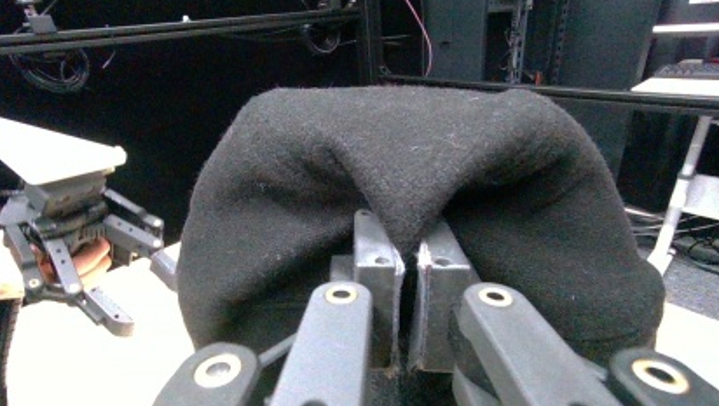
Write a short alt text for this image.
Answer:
A robot gripper pinches a piece of dark fabric above a white table.
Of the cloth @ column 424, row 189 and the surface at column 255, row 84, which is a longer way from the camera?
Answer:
The surface at column 255, row 84
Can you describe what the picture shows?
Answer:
A grey robot gripper holds up a folded piece of dark fabric over a white surface, with another gripper on the left and a black frame and cables in the background.
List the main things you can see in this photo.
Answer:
Gripper jaws, dark fabric, another robot gripper, white table, black frame, cables
